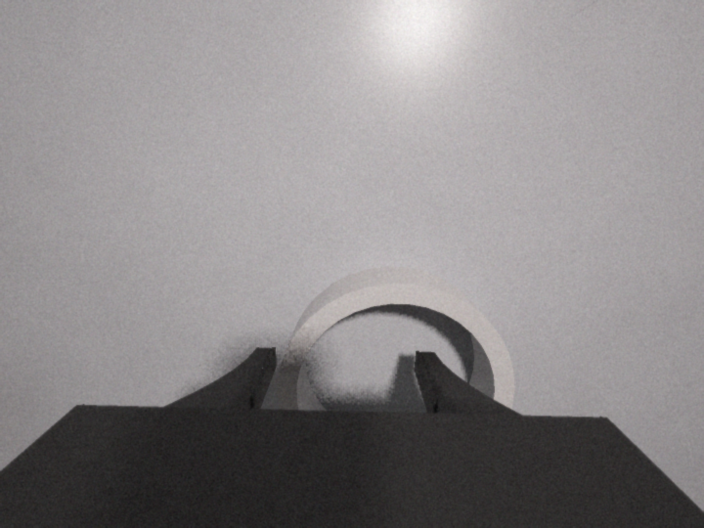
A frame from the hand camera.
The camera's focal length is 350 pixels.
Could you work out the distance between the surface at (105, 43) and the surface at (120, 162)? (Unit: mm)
about 42 millimetres

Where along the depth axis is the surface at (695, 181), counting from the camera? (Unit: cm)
about 13.6 centimetres

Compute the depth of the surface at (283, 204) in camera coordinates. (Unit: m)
about 0.140 metres

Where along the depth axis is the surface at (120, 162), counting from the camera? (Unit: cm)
about 13.7 centimetres

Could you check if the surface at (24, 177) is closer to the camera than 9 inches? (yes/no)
yes

